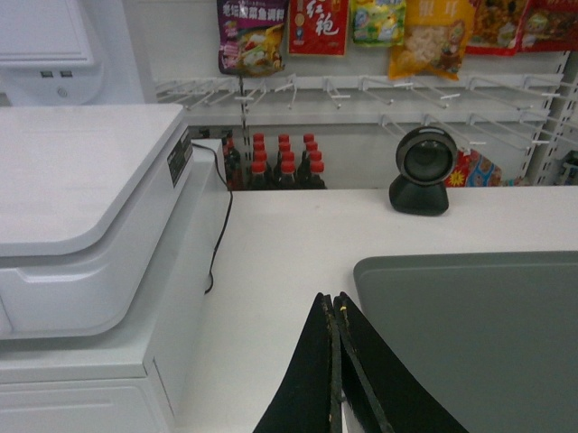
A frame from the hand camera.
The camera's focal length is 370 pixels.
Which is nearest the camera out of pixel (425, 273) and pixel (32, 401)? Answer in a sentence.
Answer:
Of pixel (425, 273) and pixel (32, 401), nearest the camera position is pixel (32, 401).
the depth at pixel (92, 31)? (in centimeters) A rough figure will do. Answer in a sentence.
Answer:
Pixel (92, 31) sits 44 cm from the camera.
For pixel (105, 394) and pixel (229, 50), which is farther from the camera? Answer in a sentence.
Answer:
Of the pair pixel (105, 394) and pixel (229, 50), the one farther out is pixel (229, 50).
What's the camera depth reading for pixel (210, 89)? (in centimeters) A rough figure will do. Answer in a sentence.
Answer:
Measured from the camera, pixel (210, 89) is 98 cm away.
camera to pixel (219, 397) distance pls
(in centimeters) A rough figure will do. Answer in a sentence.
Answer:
Pixel (219, 397) is at a depth of 33 cm.
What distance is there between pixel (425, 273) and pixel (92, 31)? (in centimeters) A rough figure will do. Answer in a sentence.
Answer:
Pixel (425, 273) and pixel (92, 31) sit about 51 cm from each other.
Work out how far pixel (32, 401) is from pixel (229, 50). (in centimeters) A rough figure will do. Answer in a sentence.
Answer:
Going straight from pixel (32, 401) to pixel (229, 50) covers 86 cm.
